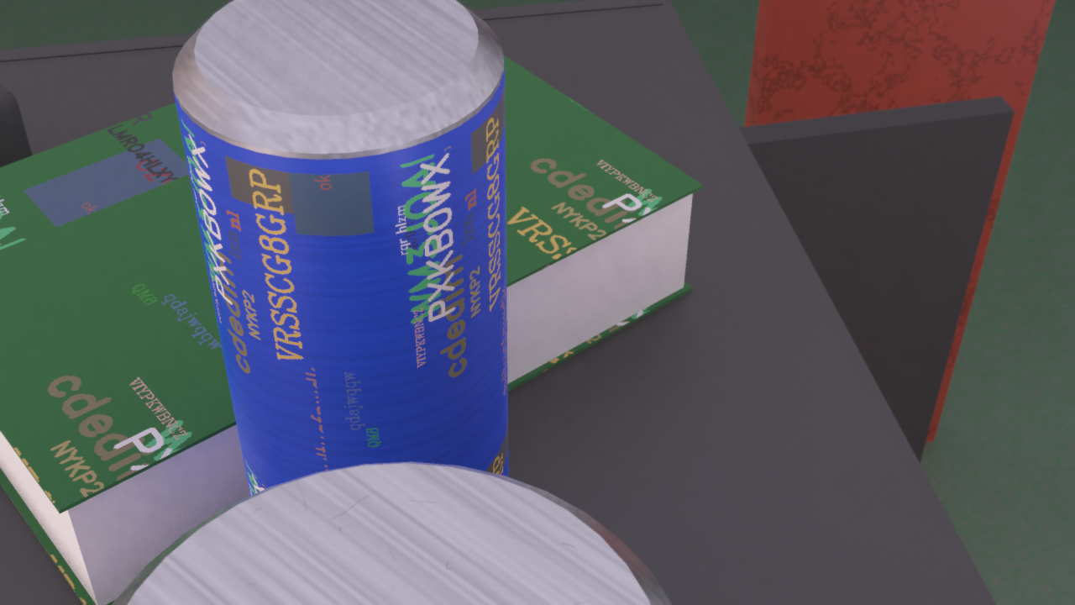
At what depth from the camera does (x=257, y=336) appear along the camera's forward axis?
233 millimetres

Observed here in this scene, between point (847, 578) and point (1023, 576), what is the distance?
1895mm

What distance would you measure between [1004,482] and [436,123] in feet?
7.048

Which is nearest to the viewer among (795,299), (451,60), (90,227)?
(451,60)

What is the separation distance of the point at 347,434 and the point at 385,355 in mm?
19

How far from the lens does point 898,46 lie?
68.42 inches

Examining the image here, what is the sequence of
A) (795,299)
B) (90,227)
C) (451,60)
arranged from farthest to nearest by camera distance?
(795,299), (90,227), (451,60)

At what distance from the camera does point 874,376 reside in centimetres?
108.5

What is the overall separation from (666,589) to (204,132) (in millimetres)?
152

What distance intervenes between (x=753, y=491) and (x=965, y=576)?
0.051 m

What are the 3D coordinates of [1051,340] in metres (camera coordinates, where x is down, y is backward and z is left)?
(0.067, -2.454, -0.908)

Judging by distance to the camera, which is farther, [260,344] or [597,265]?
[597,265]

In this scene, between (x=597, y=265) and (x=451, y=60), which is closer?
(x=451, y=60)

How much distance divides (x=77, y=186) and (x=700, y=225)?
0.173 meters

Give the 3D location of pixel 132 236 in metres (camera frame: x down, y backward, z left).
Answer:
(-0.016, -0.343, 0.100)

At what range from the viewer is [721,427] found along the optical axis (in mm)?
344

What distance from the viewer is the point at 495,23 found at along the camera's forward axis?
0.497m

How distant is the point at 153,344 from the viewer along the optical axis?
31.3 cm

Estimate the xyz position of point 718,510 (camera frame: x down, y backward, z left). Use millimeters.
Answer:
(48, -323, -42)

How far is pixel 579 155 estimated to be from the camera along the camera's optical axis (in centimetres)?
37.1

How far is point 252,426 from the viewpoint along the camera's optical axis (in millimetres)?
253

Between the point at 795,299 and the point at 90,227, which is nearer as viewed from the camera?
the point at 90,227

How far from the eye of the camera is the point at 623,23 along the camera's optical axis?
498mm
